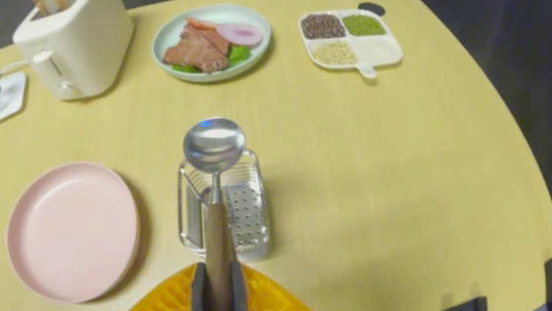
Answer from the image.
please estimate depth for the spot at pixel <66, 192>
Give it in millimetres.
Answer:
383
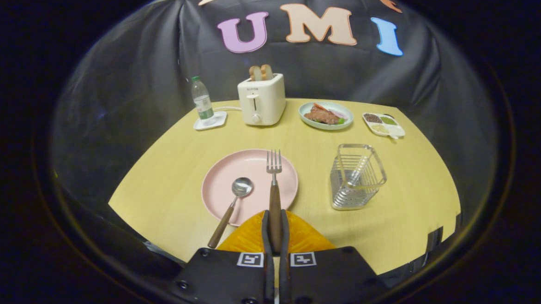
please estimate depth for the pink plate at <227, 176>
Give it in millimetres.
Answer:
354
